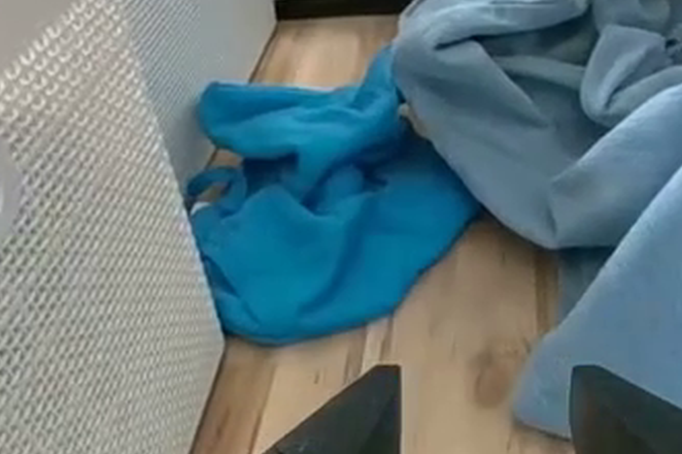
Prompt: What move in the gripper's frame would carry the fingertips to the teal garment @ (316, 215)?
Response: 0.081 m left; 0.041 m down; 0.284 m forward

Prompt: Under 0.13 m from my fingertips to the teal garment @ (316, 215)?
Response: No

